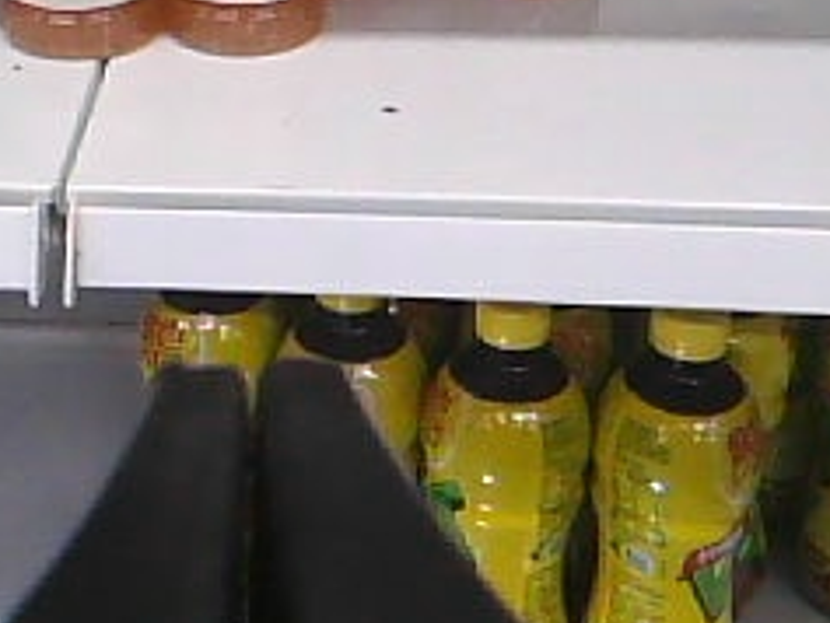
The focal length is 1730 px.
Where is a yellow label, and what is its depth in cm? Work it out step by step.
Pixel: (674, 477)
Endpoints: (600, 526), (736, 542)
Apparent span = √((736 - 600)² + (542 - 526)²) = 137 px
Physical span ≈ 5.3 cm
Distance from the camera = focal length × physical span / apparent span = 1730 × 5.3 / 137 = 66.9 cm
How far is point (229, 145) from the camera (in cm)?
61.2
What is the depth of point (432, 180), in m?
0.586
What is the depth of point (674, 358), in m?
0.678
